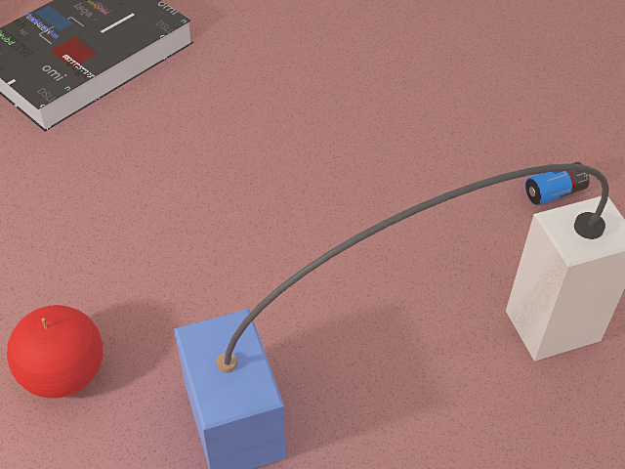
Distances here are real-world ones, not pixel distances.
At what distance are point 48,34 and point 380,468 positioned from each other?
0.551 metres

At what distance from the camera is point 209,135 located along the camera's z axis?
87.8 centimetres

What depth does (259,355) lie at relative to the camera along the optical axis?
2.063 ft

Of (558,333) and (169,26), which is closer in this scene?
(558,333)

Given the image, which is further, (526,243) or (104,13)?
(104,13)

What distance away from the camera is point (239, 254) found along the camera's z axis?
2.580 ft

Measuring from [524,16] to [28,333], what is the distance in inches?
24.73

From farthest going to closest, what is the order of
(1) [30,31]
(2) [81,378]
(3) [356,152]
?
(1) [30,31] > (3) [356,152] > (2) [81,378]

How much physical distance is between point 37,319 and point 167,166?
23.1cm

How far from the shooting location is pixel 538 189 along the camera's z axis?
80.6 cm

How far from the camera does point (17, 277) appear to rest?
2.524 feet

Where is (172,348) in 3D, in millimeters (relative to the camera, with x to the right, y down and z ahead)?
(-110, 90, 726)

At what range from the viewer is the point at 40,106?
0.859 metres

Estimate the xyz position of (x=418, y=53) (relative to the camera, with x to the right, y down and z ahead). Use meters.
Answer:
(0.110, -0.188, 0.957)

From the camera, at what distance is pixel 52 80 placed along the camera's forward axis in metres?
0.883

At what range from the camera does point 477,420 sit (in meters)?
0.687

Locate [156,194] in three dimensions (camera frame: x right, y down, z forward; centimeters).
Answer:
(-14.0, -3.6, 82.9)

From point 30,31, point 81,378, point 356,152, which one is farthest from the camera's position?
point 30,31

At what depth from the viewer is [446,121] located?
89.2 centimetres

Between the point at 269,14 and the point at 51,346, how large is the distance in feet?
1.597

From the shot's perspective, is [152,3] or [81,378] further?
[152,3]

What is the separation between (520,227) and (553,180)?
0.166 ft

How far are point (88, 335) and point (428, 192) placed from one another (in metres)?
0.331
